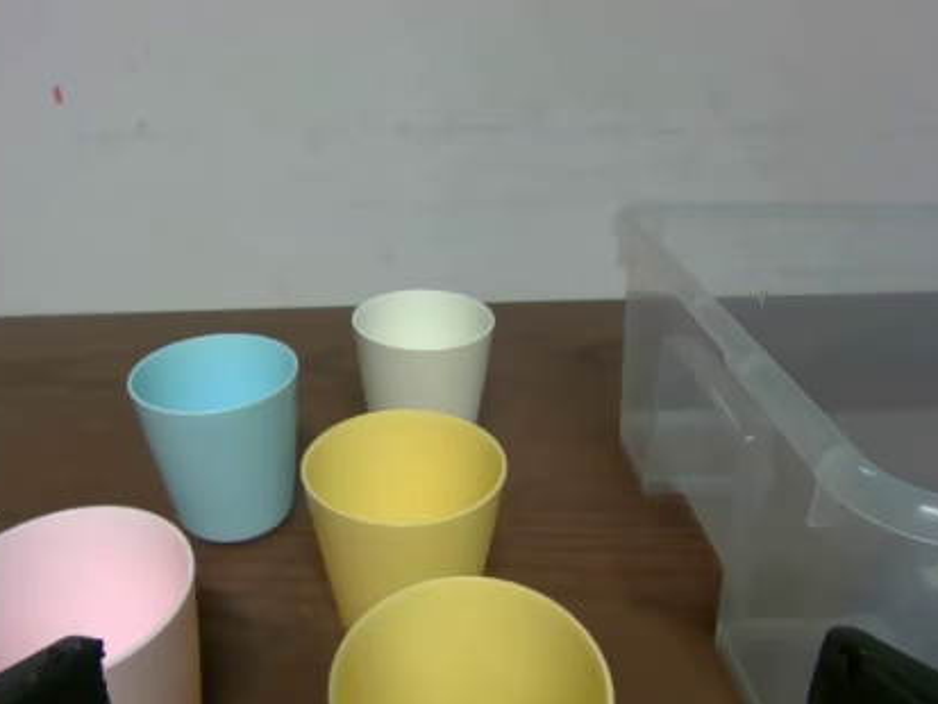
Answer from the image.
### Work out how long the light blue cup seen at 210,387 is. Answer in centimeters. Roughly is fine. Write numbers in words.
Ten centimetres

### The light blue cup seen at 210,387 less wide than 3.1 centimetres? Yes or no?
No

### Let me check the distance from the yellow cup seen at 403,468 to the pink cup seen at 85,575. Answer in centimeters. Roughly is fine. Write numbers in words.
Thirteen centimetres

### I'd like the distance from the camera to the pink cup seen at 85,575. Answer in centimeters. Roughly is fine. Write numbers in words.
Twenty-six centimetres

